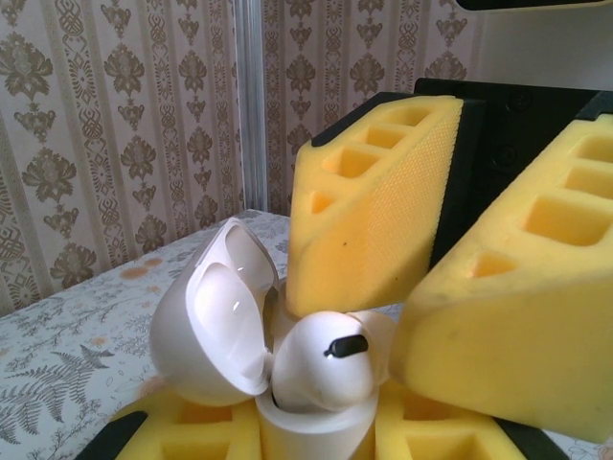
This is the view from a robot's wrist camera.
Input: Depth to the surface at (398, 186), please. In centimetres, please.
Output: 7.8 centimetres
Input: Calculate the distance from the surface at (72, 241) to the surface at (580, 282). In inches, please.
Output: 24.7 inches
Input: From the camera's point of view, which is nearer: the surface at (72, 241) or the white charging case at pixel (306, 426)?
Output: the white charging case at pixel (306, 426)
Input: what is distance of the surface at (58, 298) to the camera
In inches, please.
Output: 20.0 inches
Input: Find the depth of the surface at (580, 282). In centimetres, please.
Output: 4.3 centimetres
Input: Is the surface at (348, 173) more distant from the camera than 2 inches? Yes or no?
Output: yes
